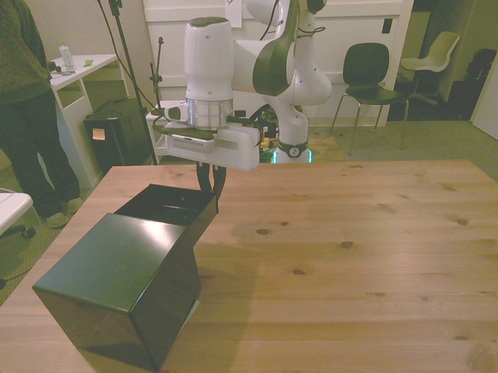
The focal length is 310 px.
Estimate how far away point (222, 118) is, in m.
0.540
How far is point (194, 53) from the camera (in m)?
0.492
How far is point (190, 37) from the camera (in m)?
0.489
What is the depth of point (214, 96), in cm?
51.8
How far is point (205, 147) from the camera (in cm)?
58.2
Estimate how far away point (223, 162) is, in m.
0.575
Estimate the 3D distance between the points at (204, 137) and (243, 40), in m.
0.195
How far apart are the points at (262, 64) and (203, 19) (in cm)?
12.0
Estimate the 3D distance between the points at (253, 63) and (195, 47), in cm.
10.8
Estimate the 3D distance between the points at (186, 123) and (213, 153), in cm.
7.4
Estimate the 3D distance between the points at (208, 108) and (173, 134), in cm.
11.7
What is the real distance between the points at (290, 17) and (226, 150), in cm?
28.9
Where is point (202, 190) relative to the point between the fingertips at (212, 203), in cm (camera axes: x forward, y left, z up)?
-1.6, 1.7, 2.8
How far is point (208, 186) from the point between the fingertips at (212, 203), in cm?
3.9
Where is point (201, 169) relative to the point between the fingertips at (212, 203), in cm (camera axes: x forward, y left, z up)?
-3.4, 1.8, 7.1
